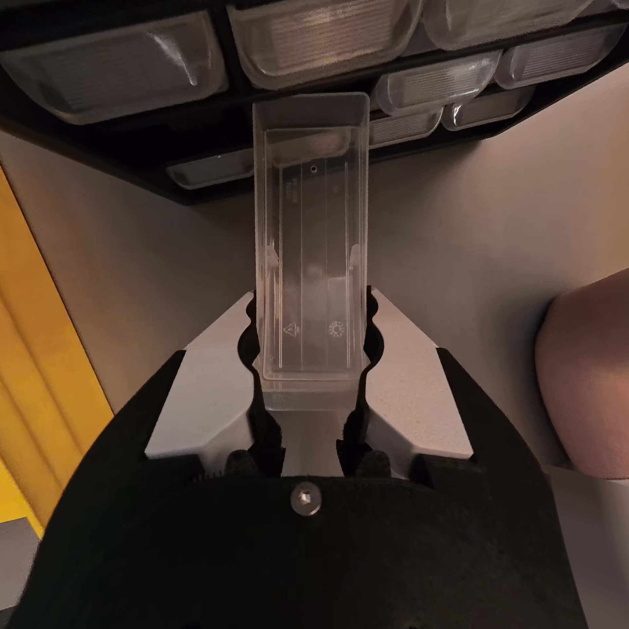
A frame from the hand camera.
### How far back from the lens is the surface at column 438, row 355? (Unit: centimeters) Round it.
9 centimeters

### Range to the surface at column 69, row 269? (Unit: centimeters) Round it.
22 centimeters

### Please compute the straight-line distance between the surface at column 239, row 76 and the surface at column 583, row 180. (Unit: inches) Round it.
12 inches

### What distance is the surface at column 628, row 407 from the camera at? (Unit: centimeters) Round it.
22 centimeters

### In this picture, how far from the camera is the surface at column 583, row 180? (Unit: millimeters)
241 millimeters

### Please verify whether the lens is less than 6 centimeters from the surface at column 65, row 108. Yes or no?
No

